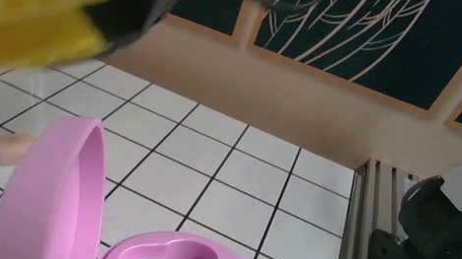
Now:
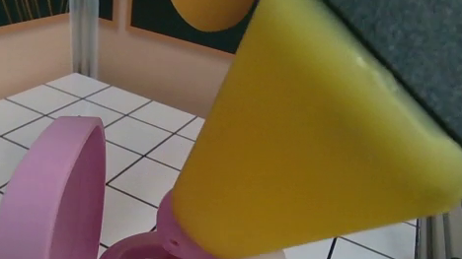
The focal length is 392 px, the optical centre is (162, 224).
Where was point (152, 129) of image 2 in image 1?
[105, 96]
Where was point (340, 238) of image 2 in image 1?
[279, 211]
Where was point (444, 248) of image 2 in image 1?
[371, 220]
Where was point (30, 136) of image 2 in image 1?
out of view
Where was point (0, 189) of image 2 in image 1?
out of view
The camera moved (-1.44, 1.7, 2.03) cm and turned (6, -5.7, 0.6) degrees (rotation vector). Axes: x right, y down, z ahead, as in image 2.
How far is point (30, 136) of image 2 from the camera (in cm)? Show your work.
Same point in image 1: out of view, so can't triangulate
Depth by eye ≈ 60.9 cm
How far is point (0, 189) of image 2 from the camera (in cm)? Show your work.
Same point in image 1: out of view, so can't triangulate
Depth by eye ≈ 49.9 cm
